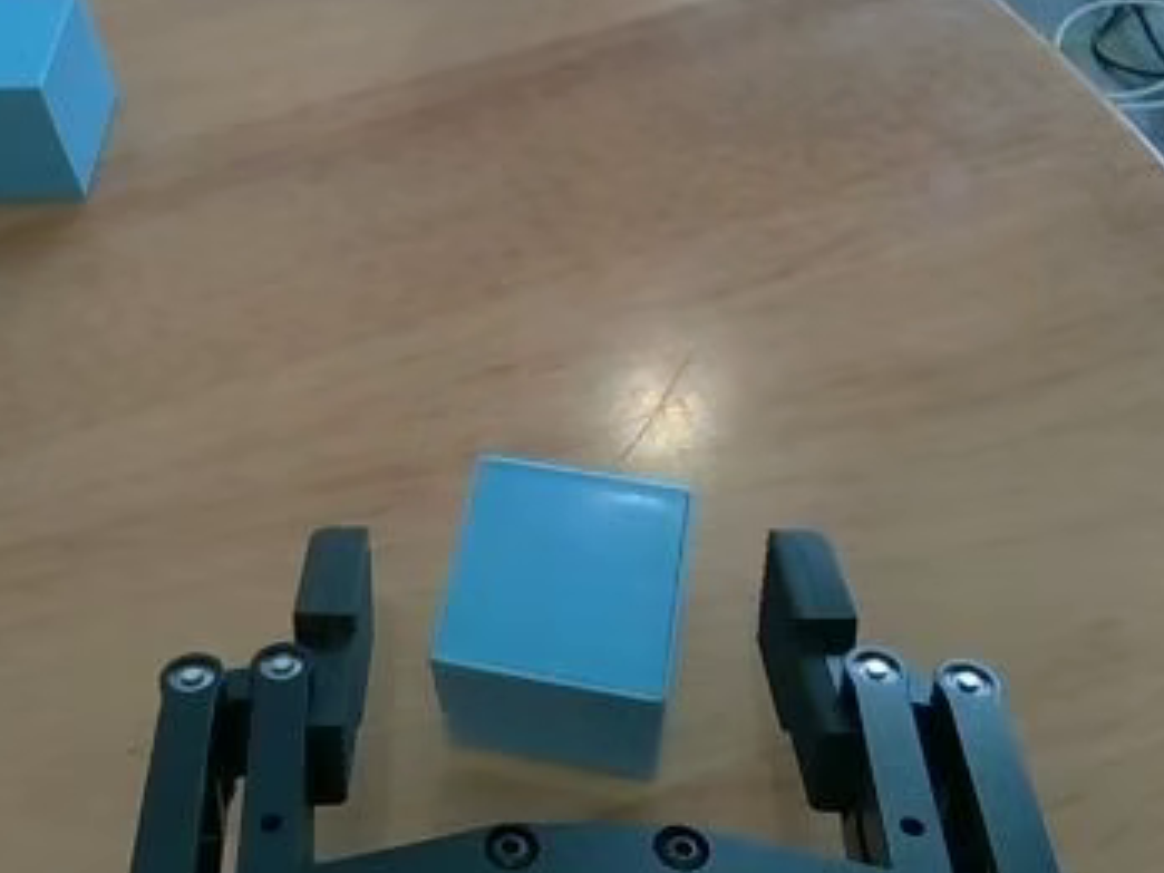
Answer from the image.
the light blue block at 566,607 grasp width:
3.0 cm
